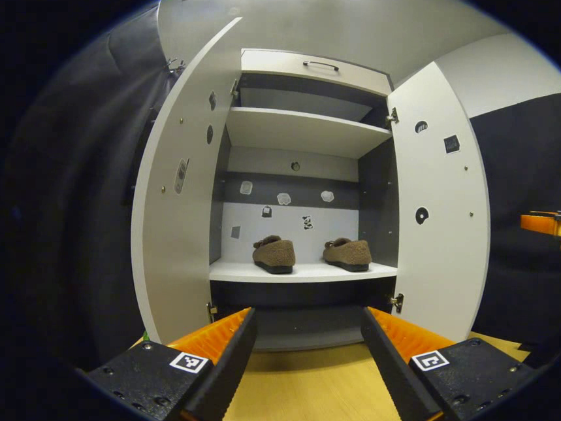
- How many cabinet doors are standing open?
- Two cabinet doors are standing open.
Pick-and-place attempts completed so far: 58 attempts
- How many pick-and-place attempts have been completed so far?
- So far, 58 attempts have been completed.
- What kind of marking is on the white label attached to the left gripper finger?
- A black-and-white square code
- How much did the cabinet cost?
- I can't tell the cabinet's price from the photo.
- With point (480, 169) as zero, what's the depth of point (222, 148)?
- Point (222, 148) is farther by 13.1 inches.
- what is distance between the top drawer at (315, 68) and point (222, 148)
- 15.3 inches or so.
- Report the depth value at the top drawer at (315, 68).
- 19.1 inches from the camera.
